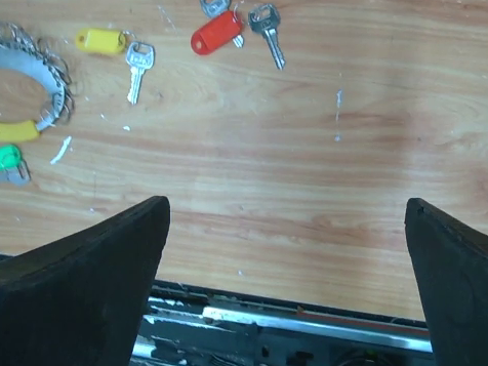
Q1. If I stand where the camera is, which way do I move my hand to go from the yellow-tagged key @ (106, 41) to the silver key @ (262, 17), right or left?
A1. right

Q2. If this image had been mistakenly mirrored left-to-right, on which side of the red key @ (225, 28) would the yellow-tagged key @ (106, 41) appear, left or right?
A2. right

